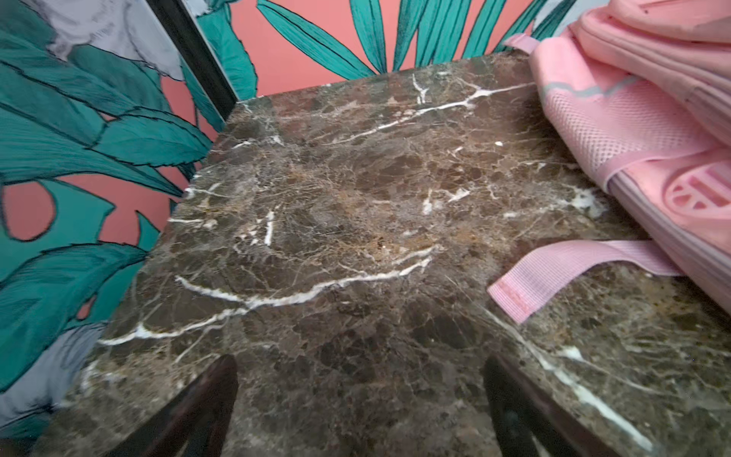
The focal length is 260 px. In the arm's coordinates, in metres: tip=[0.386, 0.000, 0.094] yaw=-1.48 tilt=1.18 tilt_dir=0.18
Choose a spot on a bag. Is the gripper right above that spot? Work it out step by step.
Bag: at (652, 118)
Going straight down, the gripper lands at: (383, 401)
Offset right in the picture ≈ 0.209 m
Offset up in the picture ≈ 0.144 m
Picture right, in the arm's axes = (cos(yaw), sin(yaw)) = (cos(-1.48), sin(-1.48)) = (0.091, -0.996)
Picture up, in the arm's axes = (-sin(yaw), cos(yaw)) = (0.996, 0.091)
Move = offset right × picture right + offset up × picture up = 0.209 × (0.091, -0.996) + 0.144 × (0.996, 0.091) = (0.162, -0.195) m
Target = tip + move = (0.386, 0.000) + (0.162, -0.195) = (0.548, -0.195) m
Distance to move = √(0.162² + (-0.195)²) = 0.254 m
Lined up (within 0.02 m)? 0.254 ≥ 0.02, so no
